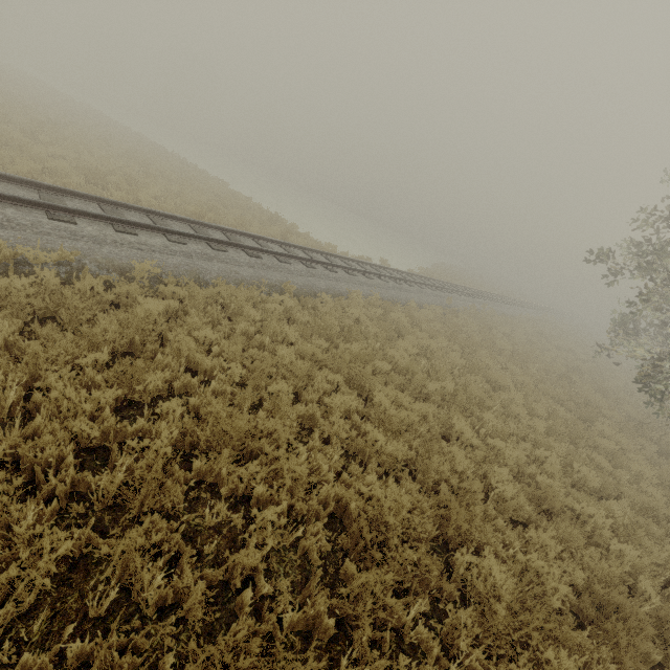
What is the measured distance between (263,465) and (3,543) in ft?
7.62

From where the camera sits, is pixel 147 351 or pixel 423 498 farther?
pixel 147 351

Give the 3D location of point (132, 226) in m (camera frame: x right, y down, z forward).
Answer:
(-5.17, -2.76, 8.55)

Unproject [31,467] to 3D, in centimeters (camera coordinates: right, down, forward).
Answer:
(-301, 132, 333)

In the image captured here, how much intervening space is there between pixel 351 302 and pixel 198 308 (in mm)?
5263

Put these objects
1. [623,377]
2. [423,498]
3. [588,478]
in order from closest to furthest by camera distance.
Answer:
1. [423,498]
2. [588,478]
3. [623,377]

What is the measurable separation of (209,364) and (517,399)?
8.46m

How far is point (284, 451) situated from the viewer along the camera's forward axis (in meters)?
4.24

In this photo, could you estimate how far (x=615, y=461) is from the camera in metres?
9.12

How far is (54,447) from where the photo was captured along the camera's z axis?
3352 mm

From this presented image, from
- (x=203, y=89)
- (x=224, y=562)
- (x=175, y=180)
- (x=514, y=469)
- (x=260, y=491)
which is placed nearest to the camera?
(x=224, y=562)

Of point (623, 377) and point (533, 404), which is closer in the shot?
point (533, 404)

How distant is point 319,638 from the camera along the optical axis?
320 cm

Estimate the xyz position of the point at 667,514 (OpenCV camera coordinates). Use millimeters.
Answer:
(7213, 3896, 7270)

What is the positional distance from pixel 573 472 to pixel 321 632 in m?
6.97

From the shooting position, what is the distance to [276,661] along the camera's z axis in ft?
9.32

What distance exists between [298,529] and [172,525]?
4.82 feet

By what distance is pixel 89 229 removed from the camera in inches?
297

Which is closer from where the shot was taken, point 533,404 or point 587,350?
point 533,404

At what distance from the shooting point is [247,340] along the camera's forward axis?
6.84 meters

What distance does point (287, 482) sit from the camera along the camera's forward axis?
4062 millimetres

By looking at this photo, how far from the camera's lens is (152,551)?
9.97 feet
